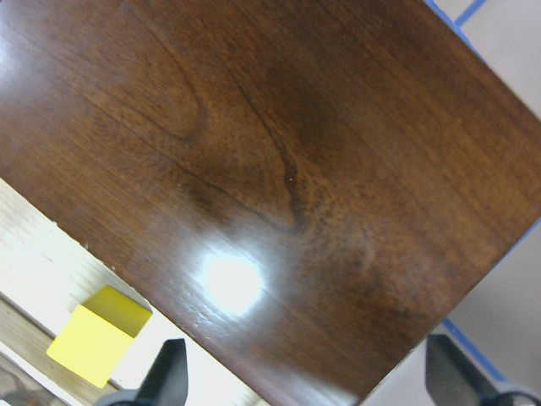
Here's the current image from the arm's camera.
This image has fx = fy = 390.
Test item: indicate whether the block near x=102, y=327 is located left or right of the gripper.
Left
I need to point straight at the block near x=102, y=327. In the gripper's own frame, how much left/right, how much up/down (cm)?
14 cm left / 5 cm down
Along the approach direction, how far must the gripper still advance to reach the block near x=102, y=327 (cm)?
13 cm
